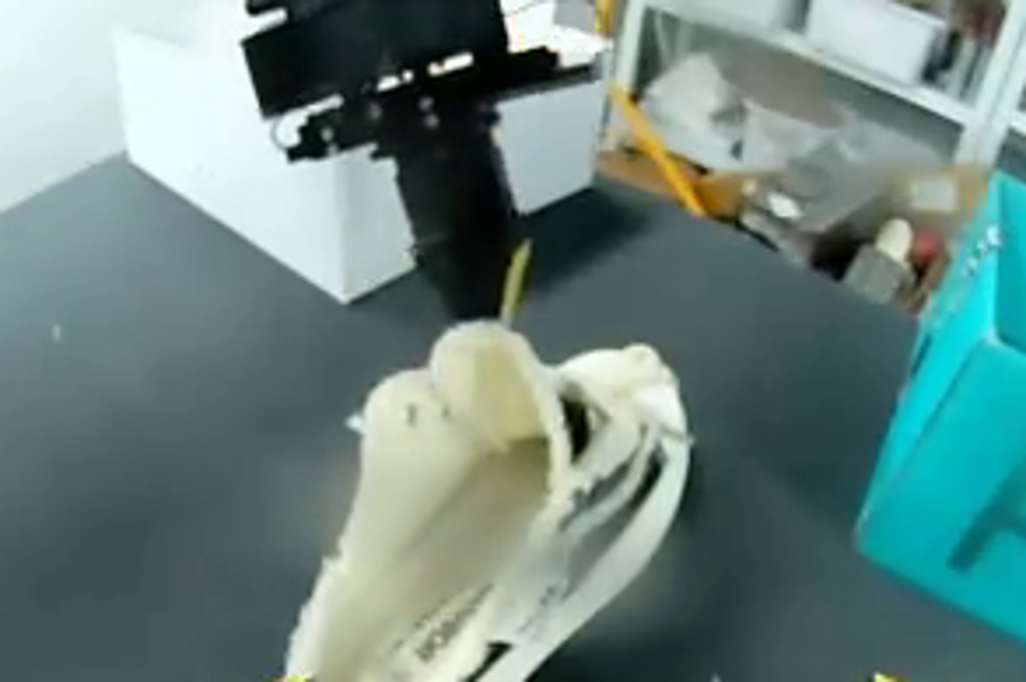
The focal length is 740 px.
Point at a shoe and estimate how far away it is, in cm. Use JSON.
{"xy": [520, 480], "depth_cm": 33.3}
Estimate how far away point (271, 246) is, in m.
0.508
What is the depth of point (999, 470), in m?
0.322
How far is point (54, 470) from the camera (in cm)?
34.1
